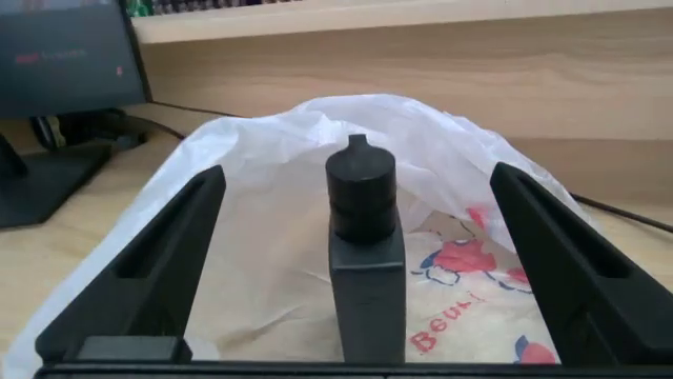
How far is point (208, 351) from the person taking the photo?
20.2 cm

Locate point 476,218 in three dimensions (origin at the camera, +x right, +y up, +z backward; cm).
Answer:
(11.4, -2.3, -27.7)

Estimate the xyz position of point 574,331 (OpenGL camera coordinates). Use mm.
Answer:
(55, -32, -78)

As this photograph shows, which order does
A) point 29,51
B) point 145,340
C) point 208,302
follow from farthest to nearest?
point 29,51, point 208,302, point 145,340

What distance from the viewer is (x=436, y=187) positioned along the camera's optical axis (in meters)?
0.284

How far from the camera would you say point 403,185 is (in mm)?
287

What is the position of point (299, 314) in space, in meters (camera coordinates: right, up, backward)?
(-0.026, -0.090, -0.249)

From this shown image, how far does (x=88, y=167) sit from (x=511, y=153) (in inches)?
19.87

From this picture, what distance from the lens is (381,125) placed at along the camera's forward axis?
0.262 metres

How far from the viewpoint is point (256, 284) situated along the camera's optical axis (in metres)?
0.244

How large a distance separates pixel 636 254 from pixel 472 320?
152 millimetres

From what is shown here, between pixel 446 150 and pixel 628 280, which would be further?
pixel 446 150

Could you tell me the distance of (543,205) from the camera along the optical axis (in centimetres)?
9.8

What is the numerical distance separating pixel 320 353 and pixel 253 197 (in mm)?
112

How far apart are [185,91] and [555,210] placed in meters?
0.530

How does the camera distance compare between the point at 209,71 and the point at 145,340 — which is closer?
the point at 145,340

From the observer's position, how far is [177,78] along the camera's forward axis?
50.2 centimetres

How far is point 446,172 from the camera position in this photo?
10.97 inches

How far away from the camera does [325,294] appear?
26.1 centimetres

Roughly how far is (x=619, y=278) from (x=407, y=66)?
392 mm

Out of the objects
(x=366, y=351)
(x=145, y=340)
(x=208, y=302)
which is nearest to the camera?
(x=145, y=340)

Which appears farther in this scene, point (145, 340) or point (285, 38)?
point (285, 38)

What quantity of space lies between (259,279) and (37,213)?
0.316 metres
